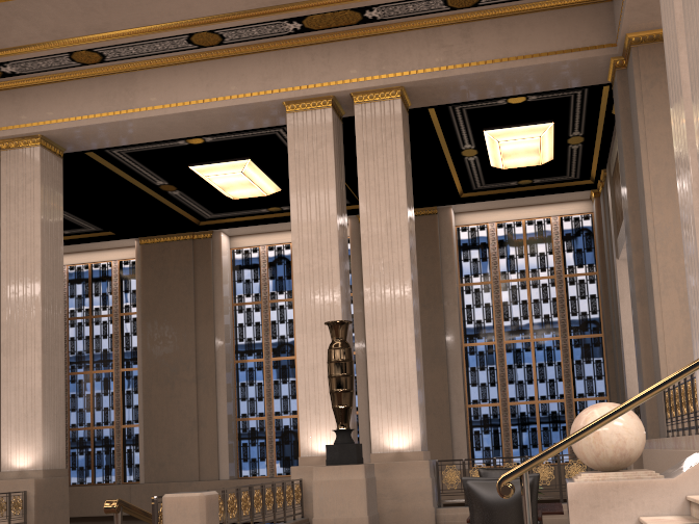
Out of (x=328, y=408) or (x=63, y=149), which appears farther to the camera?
(x=63, y=149)

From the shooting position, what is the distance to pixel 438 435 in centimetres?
1908

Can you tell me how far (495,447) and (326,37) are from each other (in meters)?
9.82

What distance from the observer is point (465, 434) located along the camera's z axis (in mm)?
19053

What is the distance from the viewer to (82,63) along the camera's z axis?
1437 cm

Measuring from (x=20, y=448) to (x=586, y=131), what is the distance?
425 inches

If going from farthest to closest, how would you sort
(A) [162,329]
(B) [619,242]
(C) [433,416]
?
(A) [162,329]
(C) [433,416]
(B) [619,242]

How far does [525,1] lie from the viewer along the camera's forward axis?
1315cm

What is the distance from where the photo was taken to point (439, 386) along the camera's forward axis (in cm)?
1929

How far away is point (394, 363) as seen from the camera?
42.1ft

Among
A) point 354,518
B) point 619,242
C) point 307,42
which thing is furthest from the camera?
point 619,242

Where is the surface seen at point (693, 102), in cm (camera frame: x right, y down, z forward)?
(252, -116, 686)

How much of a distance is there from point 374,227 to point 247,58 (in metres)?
3.26

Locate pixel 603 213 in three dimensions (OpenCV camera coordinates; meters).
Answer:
(5.14, -0.96, 18.69)

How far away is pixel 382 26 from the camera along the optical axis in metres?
13.6

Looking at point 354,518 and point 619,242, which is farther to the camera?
point 619,242

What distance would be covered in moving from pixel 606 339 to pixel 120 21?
11266mm

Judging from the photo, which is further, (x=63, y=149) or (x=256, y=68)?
(x=63, y=149)

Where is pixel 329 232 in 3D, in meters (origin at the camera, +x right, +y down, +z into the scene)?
(-0.30, -0.42, 13.41)

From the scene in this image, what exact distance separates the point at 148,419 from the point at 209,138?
25.4 feet

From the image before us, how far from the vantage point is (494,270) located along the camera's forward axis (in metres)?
20.2

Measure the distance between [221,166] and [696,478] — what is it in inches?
490

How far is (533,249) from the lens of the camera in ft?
66.0
